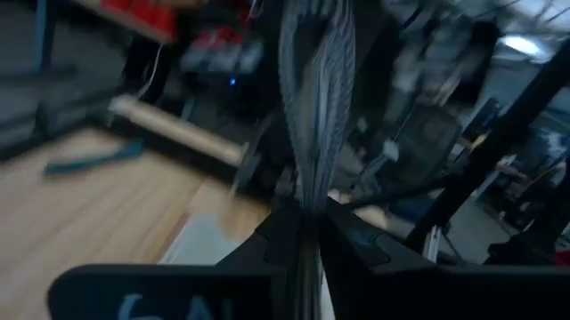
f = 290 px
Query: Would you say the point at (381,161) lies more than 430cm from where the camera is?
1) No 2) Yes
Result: 1) No
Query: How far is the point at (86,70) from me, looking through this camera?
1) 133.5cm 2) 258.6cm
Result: 2) 258.6cm
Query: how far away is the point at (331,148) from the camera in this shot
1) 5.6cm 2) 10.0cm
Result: 2) 10.0cm
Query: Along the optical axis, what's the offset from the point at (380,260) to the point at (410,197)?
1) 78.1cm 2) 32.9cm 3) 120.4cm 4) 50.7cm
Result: 4) 50.7cm
